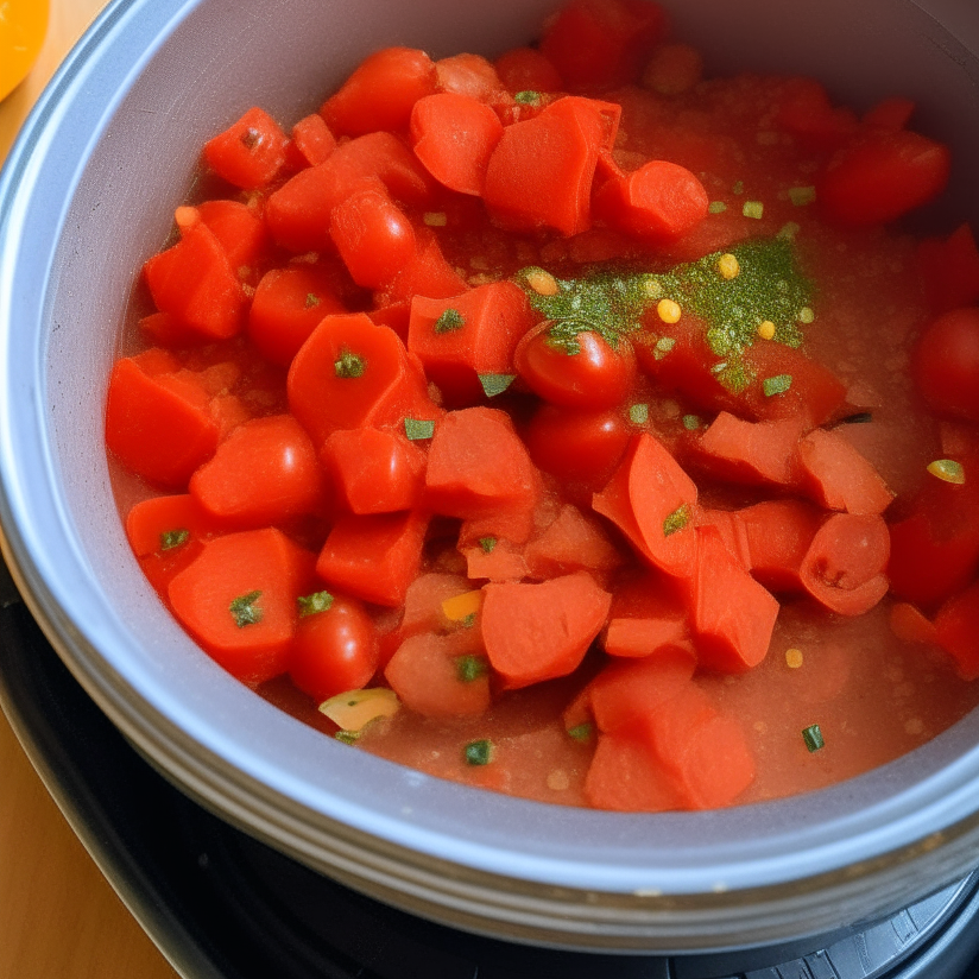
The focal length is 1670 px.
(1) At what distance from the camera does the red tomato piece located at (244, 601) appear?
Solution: Roughly 12.4 in from the viewpoint.
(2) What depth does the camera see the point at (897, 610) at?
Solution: 13.1 in, roughly.
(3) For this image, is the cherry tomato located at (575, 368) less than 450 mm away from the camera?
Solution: yes
